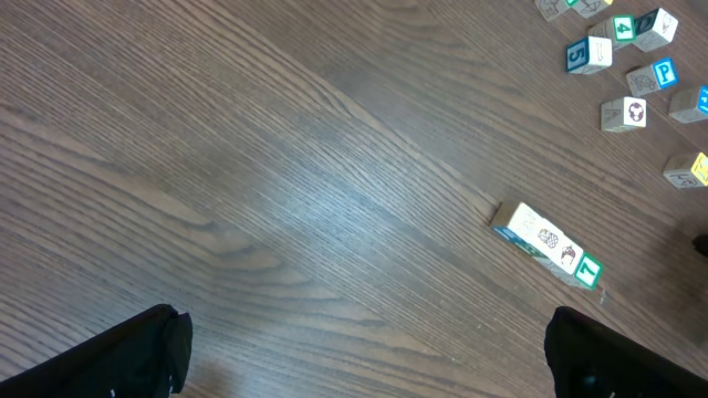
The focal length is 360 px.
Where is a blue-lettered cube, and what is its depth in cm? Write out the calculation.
Position in the image: (589, 53)
Edges: (589, 37), (589, 73)
Apparent span = 73 - 37 = 36 px
Real span ≈ 3.8 cm
Depth = focal length × real span / apparent span = 360 × 3.8 / 36 = 38.0 cm
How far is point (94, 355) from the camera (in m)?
0.07
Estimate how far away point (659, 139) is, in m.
0.44
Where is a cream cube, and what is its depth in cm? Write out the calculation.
Position in the image: (689, 101)
Edges: (688, 90), (688, 122)
Apparent span = 122 - 90 = 32 px
Real span ≈ 3.8 cm
Depth = focal length × real span / apparent span = 360 × 3.8 / 32 = 42.8 cm
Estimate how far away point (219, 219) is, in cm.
30.4
